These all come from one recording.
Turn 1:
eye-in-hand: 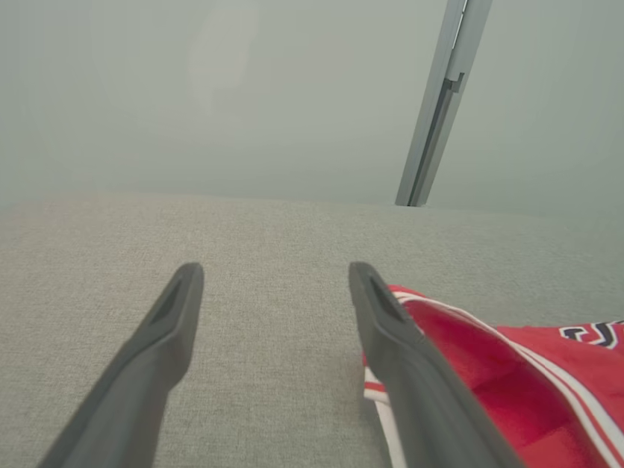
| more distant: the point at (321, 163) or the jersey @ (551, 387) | the point at (321, 163) |
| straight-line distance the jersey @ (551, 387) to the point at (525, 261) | 20.5 cm |
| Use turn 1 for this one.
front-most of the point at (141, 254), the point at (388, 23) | the point at (141, 254) |
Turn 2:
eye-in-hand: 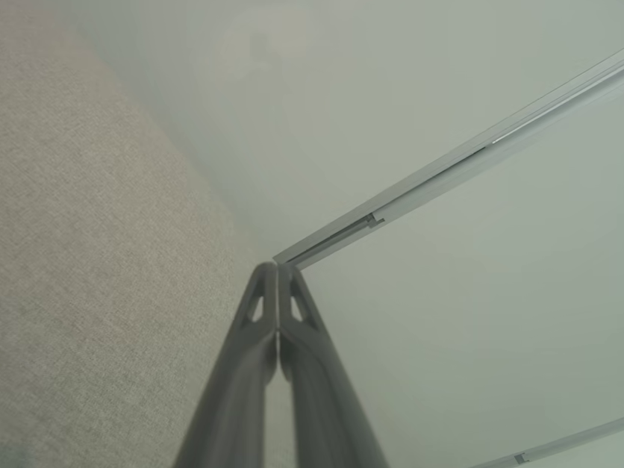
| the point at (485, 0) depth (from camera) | 56.8 cm |
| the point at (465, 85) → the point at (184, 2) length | 48.5 cm |
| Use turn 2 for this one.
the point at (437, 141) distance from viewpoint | 68.9 cm |
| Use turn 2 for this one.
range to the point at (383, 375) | 98.3 cm |
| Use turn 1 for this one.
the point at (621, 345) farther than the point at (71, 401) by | 4.6 cm |
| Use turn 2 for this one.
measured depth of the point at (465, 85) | 63.7 cm |
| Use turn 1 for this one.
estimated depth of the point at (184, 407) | 18.7 cm |
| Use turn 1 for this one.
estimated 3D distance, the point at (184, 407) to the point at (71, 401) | 6.2 cm |
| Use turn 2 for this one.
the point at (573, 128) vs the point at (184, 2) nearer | the point at (184, 2) |
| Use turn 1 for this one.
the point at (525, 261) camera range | 35.4 cm |
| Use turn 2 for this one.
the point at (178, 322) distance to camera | 24.1 cm |
